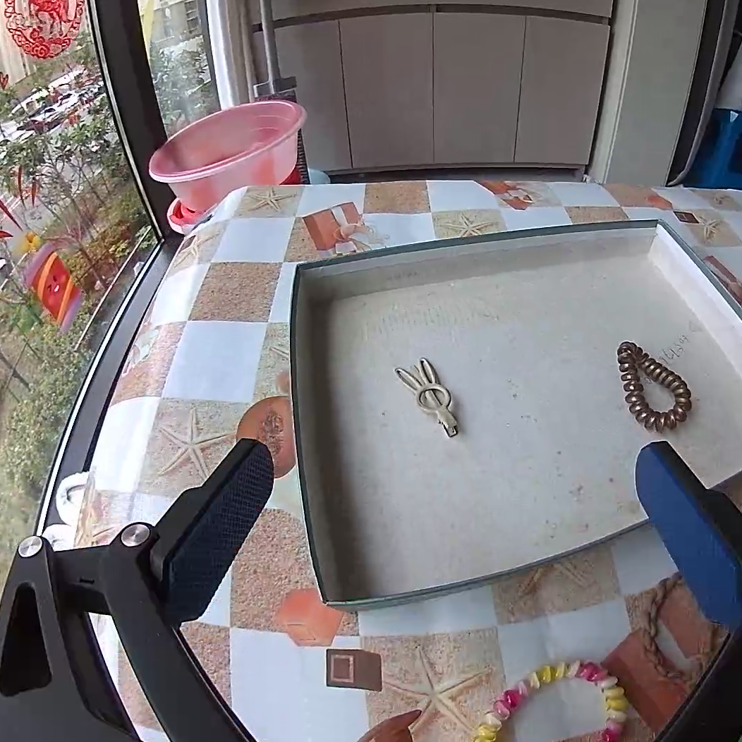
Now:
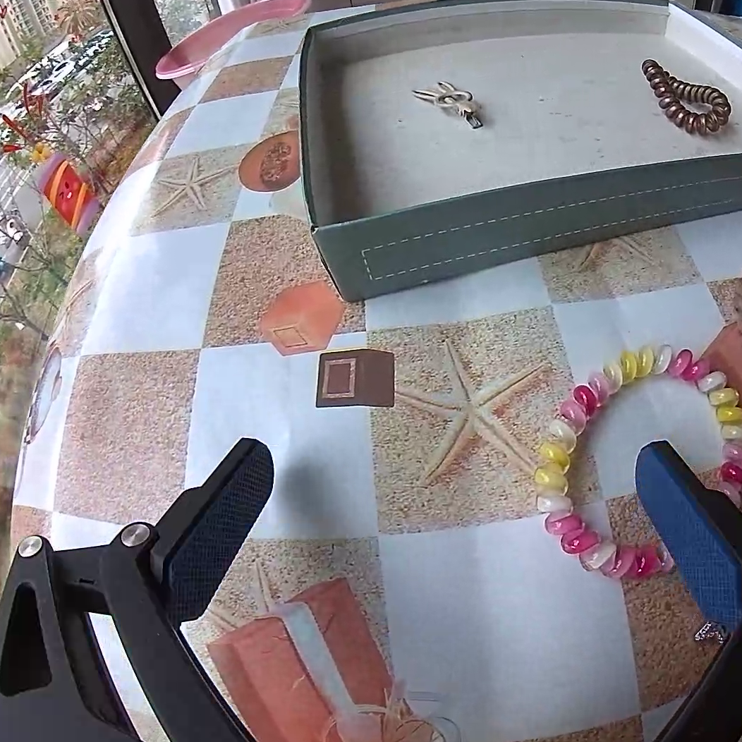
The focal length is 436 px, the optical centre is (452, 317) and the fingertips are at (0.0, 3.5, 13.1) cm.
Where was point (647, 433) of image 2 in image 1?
[556, 714]
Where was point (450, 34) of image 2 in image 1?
[436, 272]
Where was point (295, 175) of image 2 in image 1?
[290, 463]
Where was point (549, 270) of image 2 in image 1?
[499, 596]
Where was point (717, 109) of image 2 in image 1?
[678, 409]
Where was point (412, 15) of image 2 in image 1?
[399, 251]
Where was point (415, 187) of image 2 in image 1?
[393, 514]
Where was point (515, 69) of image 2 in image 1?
[494, 338]
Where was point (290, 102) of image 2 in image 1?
[279, 348]
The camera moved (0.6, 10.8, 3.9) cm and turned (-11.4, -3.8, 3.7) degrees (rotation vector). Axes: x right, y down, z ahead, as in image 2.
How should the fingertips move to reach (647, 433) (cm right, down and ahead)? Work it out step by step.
Match in image 1: (556, 714)
Lens distortion: too large to triangulate
Estimated depth ≈ 11.7 cm
Right of the camera ≈ 5.8 cm
Down from the camera ≈ 3.4 cm
From the fingertips = (right, down, depth) - fingertips = (5.8, 3.4, 11.7) - (0.0, 3.5, 13.1) = (5.8, -0.1, -1.4) cm
Between the fingers? no
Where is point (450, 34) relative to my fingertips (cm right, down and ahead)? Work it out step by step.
Match in image 1: (436, 272)
Lens distortion: too large to triangulate
Estimated depth ≈ 25.8 cm
Right of the camera ≈ -0.1 cm
Down from the camera ≈ -19.7 cm
From the fingertips = (right, down, depth) - fingertips = (-0.1, -19.7, 25.8) - (0.0, 3.5, 13.1) = (-0.1, -23.2, 12.7) cm
Between the fingers? no
